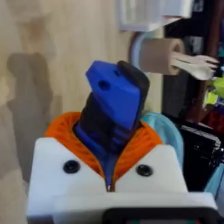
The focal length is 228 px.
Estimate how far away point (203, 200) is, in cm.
10.7
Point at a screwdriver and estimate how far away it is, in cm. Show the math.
Pixel: (112, 112)
Endpoints: (81, 116), (135, 130)
Apparent span = √((135 - 81)² + (130 - 116)²) = 56 px
Real span ≈ 4.1 cm
Depth = focal length · real span / apparent span = 228 · 4.1 / 56 = 16.7 cm
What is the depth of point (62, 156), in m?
0.141
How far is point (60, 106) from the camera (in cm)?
28.6
